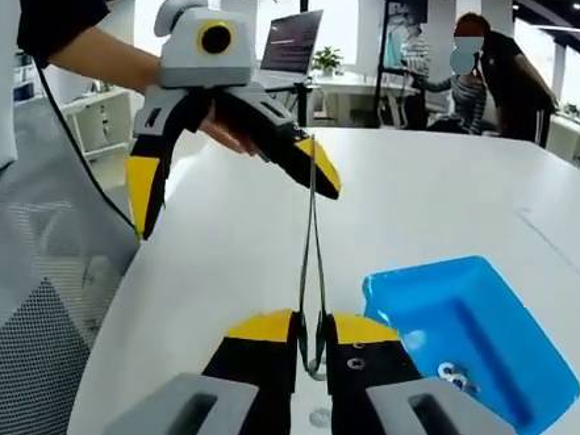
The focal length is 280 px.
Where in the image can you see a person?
[484,63]

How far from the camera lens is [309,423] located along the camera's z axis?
5.94 inches

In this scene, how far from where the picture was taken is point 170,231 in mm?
339

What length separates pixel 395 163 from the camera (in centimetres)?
53.2

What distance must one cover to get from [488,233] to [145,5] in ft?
17.562

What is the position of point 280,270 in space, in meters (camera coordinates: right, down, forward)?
(-0.010, 0.055, 0.286)

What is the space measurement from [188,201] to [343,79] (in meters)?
2.406

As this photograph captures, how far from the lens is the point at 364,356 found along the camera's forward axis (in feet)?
0.252

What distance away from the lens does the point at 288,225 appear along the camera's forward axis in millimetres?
354

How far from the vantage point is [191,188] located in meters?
0.442

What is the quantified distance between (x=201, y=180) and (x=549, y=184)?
30.68 inches

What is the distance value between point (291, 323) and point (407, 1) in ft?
6.783

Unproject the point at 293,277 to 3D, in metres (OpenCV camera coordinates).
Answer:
(0.003, 0.061, 0.276)

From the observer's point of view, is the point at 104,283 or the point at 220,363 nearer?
the point at 220,363

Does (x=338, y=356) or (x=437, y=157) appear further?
(x=437, y=157)

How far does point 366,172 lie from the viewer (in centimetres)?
49.3

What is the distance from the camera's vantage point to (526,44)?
2859mm

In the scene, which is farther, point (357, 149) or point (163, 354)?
point (357, 149)
